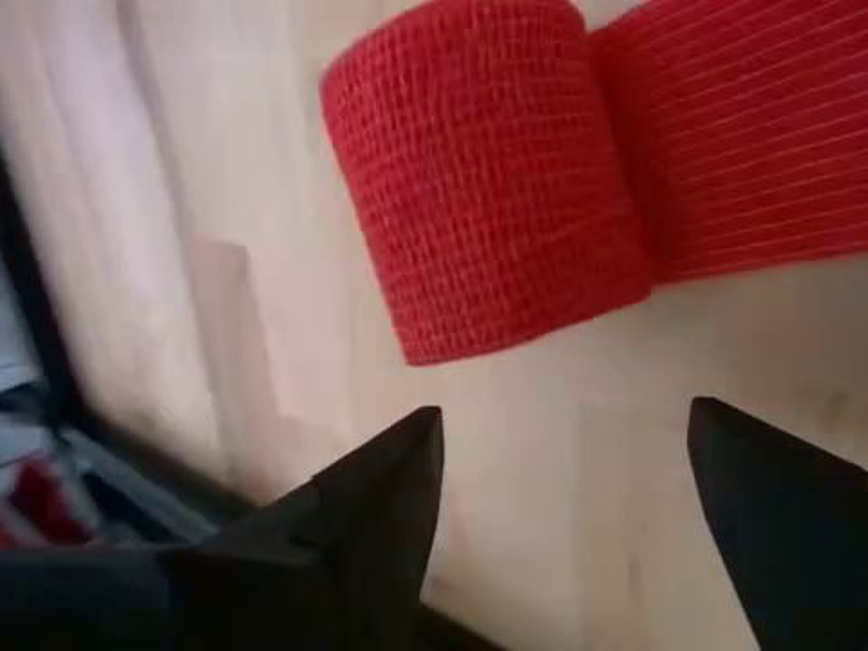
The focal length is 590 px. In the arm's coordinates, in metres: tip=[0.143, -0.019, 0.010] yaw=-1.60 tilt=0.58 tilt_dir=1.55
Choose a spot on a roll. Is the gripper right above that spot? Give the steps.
Roll: pixel (490, 172)
Where the gripper would land: (624, 381)
Offset right in the image ≈ -0.006 m
Offset up in the image ≈ 0.048 m
Image right, in the arm's axes = (cos(yaw), sin(yaw)) = (cos(-1.60), sin(-1.60)) = (-0.029, -1.000)
Image up, in the arm's axes = (-sin(yaw), cos(yaw)) = (1.000, -0.029)
Move = offset right × image right + offset up × image up = -0.006 × (-0.029, -1.000) + 0.048 × (1.000, -0.029) = (0.048, 0.005) m
Goal = tip + move = (0.143, -0.019) + (0.048, 0.005) = (0.191, -0.014) m
Distance to move = √(0.048² + 0.005²) = 0.048 m
Lined up (within 0.02 m)? 0.048 ≥ 0.02, so no
